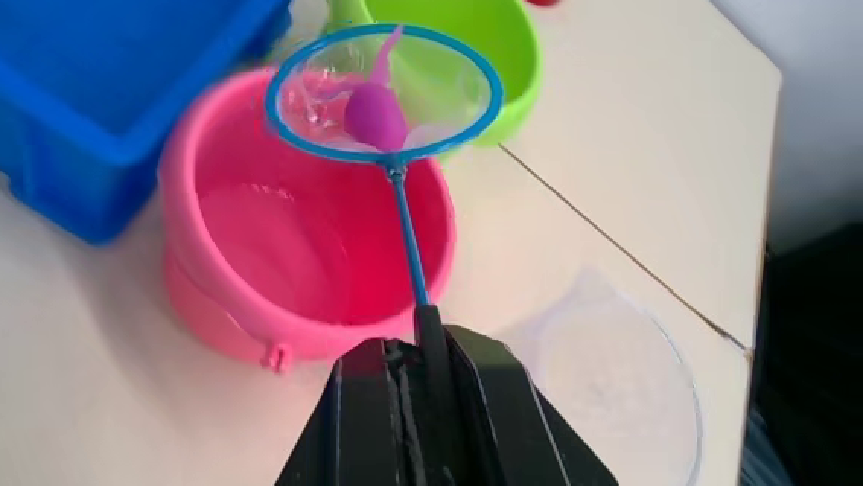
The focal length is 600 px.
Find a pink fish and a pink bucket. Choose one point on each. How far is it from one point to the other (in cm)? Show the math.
Pink fish: at (379, 116), depth ~ 19.0 cm
Pink bucket: at (300, 239), depth ~ 29.2 cm
Gap across the image ~ 4.7 cm
Depth gap = 29.2 - 19.0 = 10.2 cm
Straight-line distance = sqrt(gap across the image**2 + depth gap**2) = sqrt(4.7**2 + 10.2**2) = 11.2 cm
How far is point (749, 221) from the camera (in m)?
0.53
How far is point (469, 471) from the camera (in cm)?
6.8
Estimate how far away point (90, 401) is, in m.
0.24
